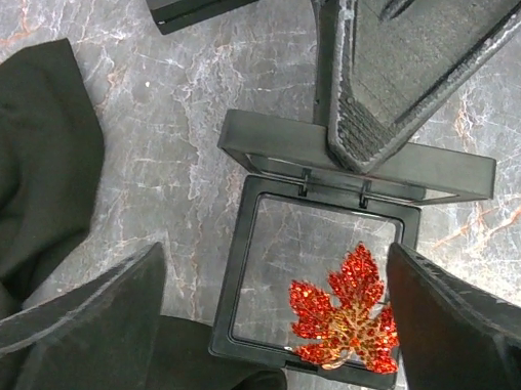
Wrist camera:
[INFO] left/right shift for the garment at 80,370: Left: 0.037 m
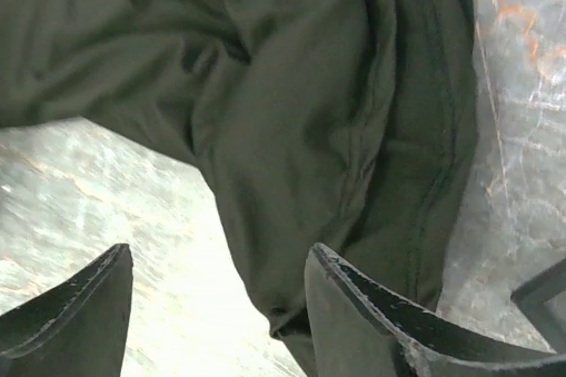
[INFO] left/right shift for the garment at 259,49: Right: 0.020 m
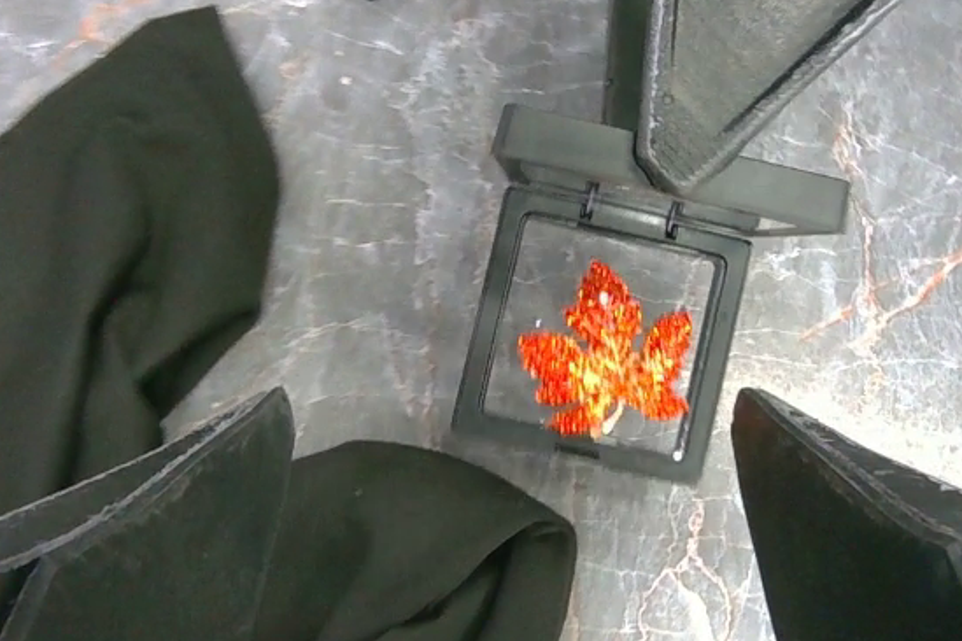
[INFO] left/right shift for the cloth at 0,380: Left: 0.150 m
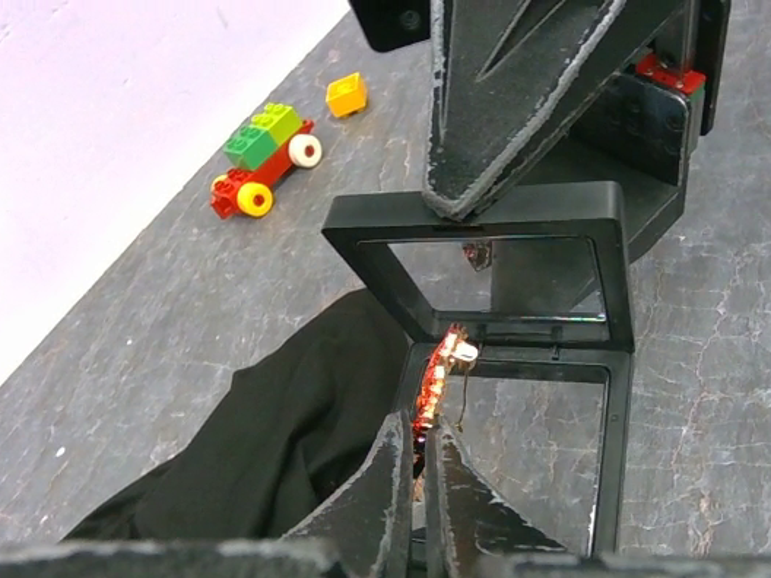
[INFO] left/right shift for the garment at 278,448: Left: 0.072 m
